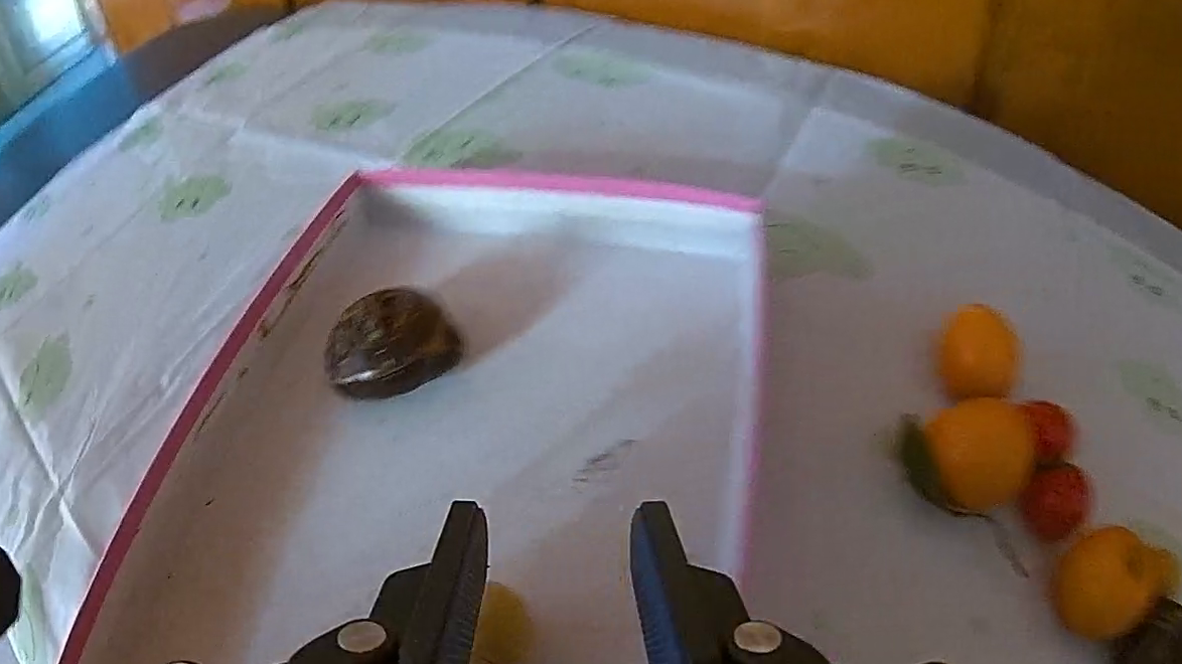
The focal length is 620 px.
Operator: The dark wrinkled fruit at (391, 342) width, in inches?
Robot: 2.0 in.
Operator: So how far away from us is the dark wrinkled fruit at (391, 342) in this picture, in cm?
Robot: 21.1 cm.
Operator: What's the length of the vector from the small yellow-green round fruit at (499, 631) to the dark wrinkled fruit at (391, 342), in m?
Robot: 0.105 m.
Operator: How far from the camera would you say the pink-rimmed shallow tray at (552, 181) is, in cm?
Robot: 26.4 cm.
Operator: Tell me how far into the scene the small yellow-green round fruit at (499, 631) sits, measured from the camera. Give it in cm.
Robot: 15.7 cm.
